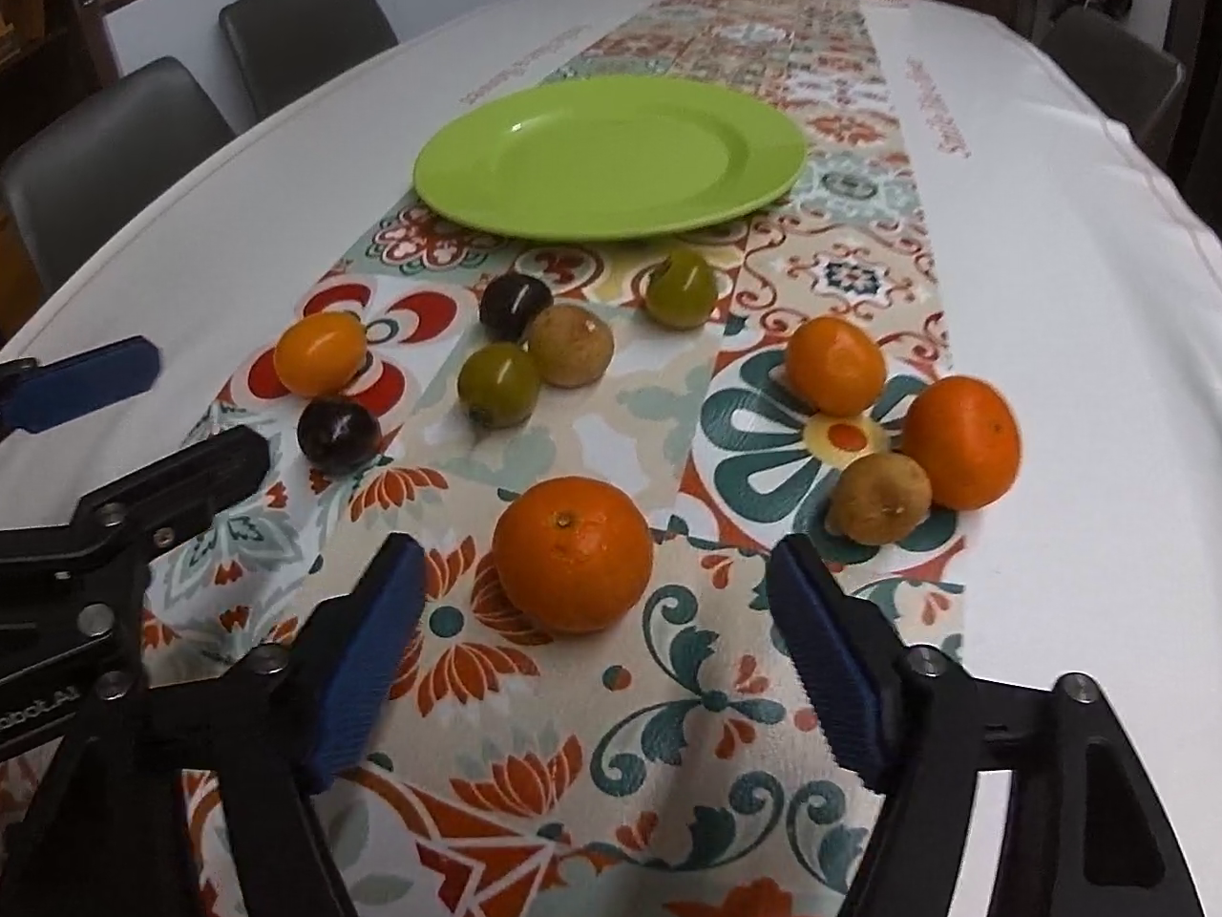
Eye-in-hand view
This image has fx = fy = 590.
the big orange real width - 3.9 cm
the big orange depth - 12.9 cm
